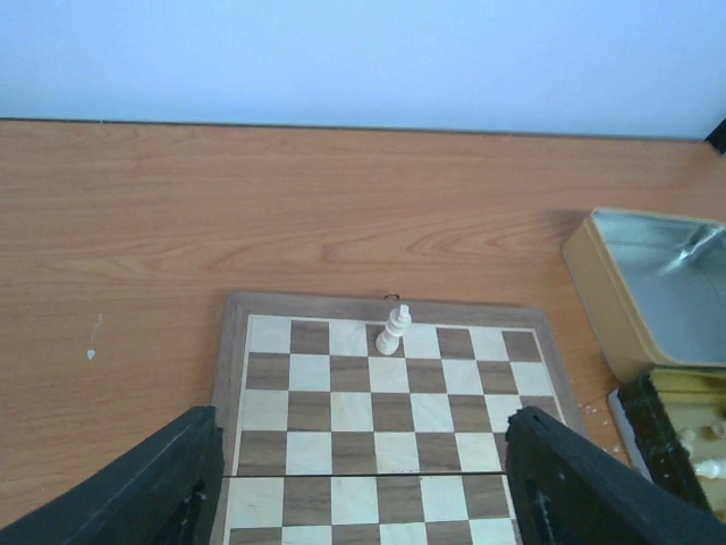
What's the sideways correction so the jaws line up with the board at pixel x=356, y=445? In millimeters, please.
left by 5 mm
Along the gripper frame's vertical axis, how far is the board from where the gripper points? In millimeters, please.
down by 165 mm
In 3D, how far are the fingertips from the pawn at pixel x=399, y=318? In millimeters, please.
about 224 mm
72 mm forward along the gripper axis — would that still leave it short of the board?
yes
